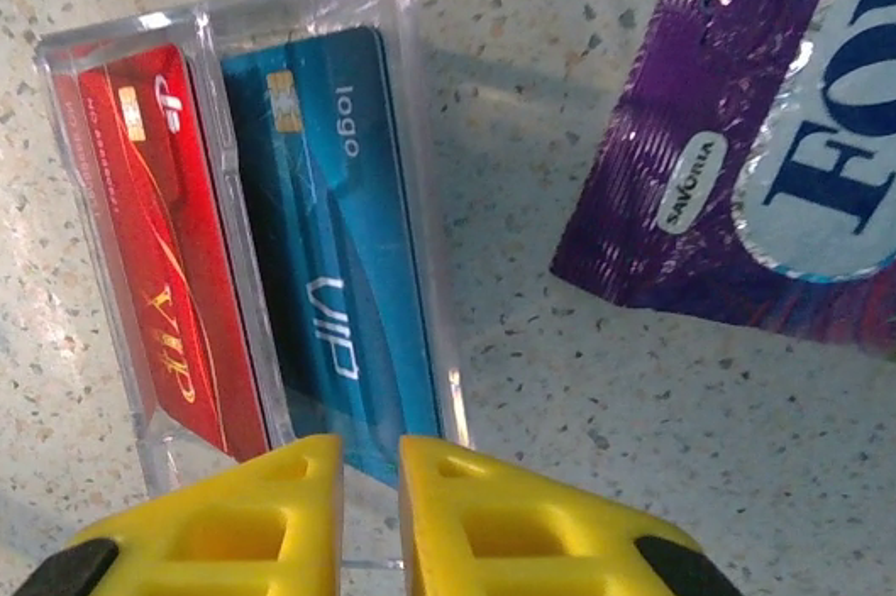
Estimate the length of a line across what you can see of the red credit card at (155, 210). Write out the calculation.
Actual size ~ 8.5 cm
Opposite edges: (116, 61), (218, 448)
Apparent size = sqrt((218 - 116)**2 + (448 - 61)**2) = 400 px
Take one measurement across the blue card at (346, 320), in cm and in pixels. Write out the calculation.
Actual size ~ 8.4 cm
Opposite edges: (300, 41), (373, 475)
Apparent size = sqrt((373 - 300)**2 + (475 - 41)**2) = 440 px
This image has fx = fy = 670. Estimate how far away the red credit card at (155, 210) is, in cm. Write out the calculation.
Distance from the camera = focal length * actual size / apparent size = 670 * 8.5 / 400 = 14.2 cm
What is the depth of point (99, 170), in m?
0.16
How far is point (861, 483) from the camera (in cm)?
17.8
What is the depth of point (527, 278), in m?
0.17
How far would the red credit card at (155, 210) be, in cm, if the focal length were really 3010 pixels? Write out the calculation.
Distance from the camera = focal length * actual size / apparent size = 3010 * 8.5 / 400 = 64.0 cm
